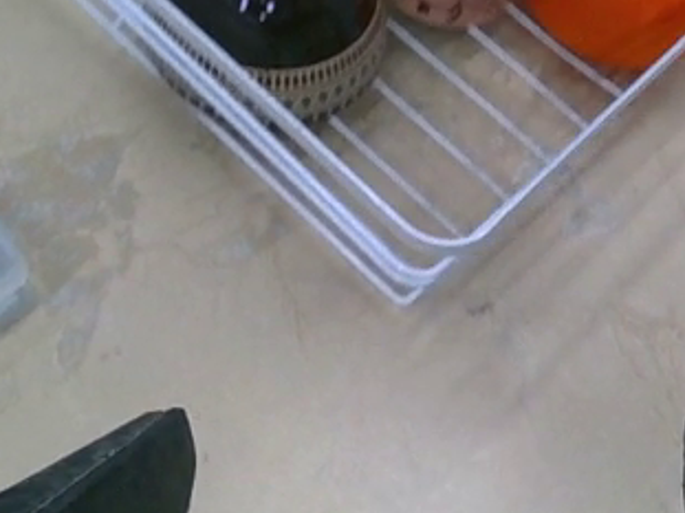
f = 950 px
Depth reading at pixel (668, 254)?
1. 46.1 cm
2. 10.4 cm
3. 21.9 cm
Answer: 1
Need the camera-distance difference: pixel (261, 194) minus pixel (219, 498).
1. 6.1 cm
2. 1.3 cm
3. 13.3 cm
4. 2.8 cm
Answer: 1
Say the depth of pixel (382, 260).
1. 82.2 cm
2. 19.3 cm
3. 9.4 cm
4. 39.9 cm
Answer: 4
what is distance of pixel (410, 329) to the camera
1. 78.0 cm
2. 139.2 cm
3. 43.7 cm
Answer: 3
